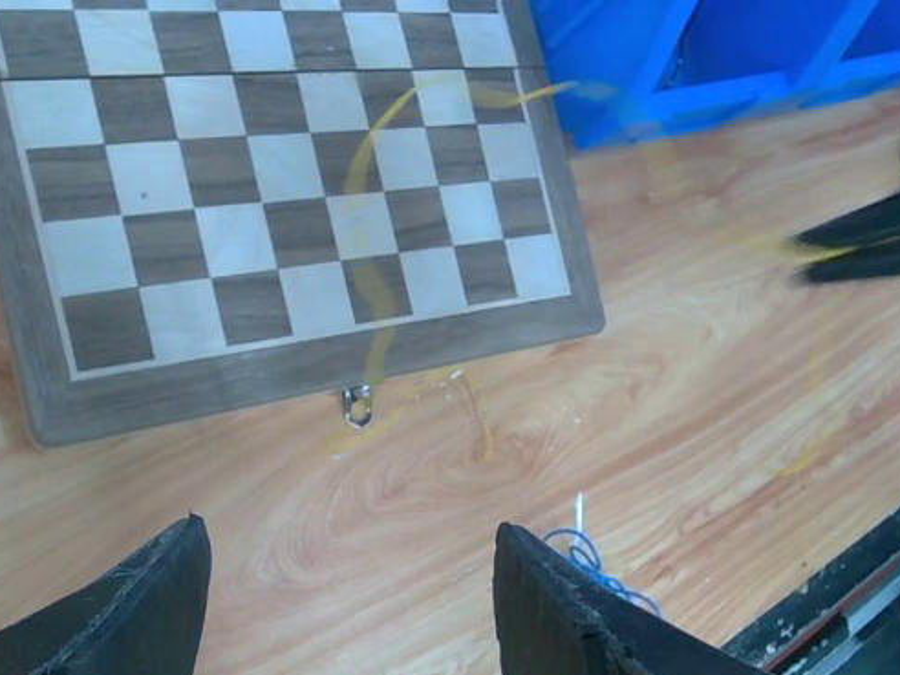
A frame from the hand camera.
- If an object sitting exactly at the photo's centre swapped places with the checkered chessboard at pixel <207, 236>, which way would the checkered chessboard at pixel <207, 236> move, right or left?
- right
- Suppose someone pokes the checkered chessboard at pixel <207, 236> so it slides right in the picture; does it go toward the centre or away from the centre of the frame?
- toward the centre
